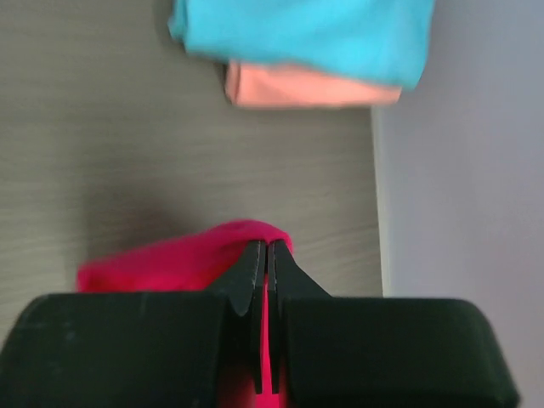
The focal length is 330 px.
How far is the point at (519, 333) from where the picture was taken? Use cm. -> Looks like 36.1cm.
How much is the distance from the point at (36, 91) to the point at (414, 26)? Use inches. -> 15.0in or so.
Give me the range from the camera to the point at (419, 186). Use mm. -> Its depth is about 452mm.
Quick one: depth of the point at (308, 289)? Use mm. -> I'd say 85mm.
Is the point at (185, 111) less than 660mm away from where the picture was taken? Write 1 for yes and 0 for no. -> 1
